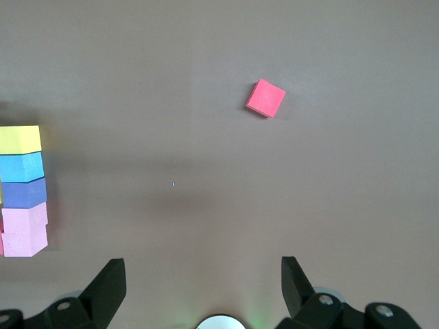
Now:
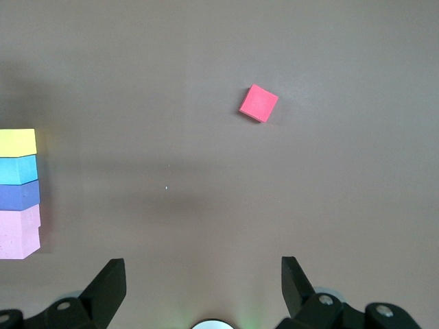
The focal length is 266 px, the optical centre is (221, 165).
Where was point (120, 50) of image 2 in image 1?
[125, 46]
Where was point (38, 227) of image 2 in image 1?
[46, 225]
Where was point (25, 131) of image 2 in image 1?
[30, 128]
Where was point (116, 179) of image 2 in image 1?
[123, 176]
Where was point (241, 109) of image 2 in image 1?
[249, 104]
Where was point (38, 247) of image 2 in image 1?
[46, 244]
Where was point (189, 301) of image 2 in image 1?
[197, 297]
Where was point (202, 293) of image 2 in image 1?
[210, 289]
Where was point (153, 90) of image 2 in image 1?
[159, 86]
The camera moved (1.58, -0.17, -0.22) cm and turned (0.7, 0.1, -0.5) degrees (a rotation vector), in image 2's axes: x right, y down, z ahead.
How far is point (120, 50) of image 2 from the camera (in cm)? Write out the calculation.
Match in image 1: (125, 46)
Lens distortion: small
Without the rotation = (125, 46) rotated by (-0.7, -0.1, 0.5) degrees = (126, 49)
Disparity in x = 126 - 120 = 6 px, too small to triangulate
Depth by eye ~ 59.5 cm
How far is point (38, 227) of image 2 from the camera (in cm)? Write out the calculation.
Match in image 1: (46, 225)
Lens distortion: small
Without the rotation = (46, 225) rotated by (-0.7, -0.1, 0.5) degrees = (44, 227)
Disparity in x = 44 - 38 = 6 px, too small to triangulate
Depth by eye ~ 66.7 cm
